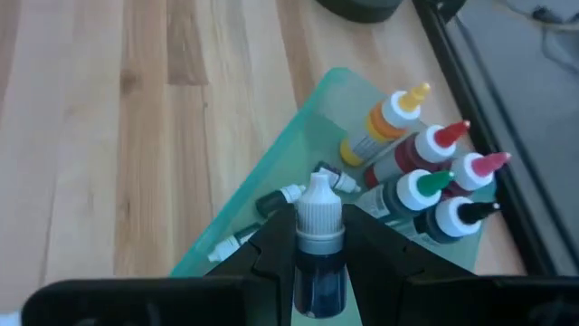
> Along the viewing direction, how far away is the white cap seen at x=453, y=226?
The white cap seen at x=453, y=226 sits about 20.7 cm away.
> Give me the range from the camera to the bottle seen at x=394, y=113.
23.1 cm.
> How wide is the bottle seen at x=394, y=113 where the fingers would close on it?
About 3.3 cm, judging by the image.
